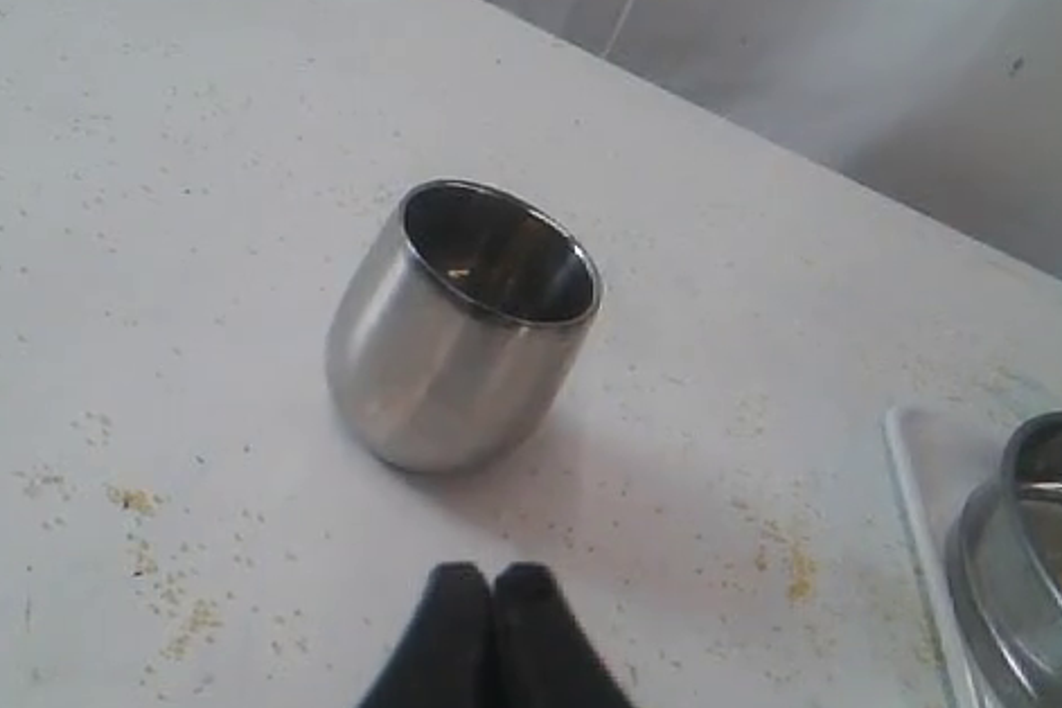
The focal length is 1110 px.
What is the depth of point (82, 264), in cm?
36.5
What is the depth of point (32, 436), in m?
0.31
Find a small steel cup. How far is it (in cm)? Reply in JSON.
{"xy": [470, 303], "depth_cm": 30.7}
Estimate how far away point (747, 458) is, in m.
0.44
